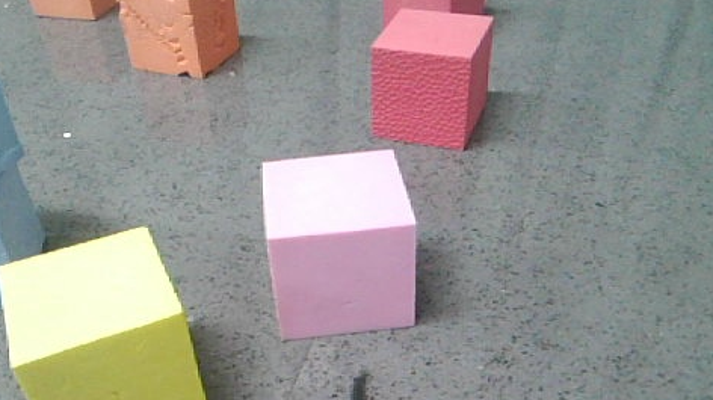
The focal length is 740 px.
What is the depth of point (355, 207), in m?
0.315
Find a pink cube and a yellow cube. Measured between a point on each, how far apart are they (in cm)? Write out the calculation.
Pink cube: at (340, 240), depth ≈ 30.5 cm
Yellow cube: at (106, 343), depth ≈ 26.3 cm
Offset across the image ≈ 9.2 cm
Depth offset = 30.5 - 26.3 = 4.2 cm
Distance = √(offset across the image² + depth offset²) = √(9.2² + 4.2²) = 10.1 cm
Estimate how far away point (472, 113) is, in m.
0.459
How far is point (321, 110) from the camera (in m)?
0.508
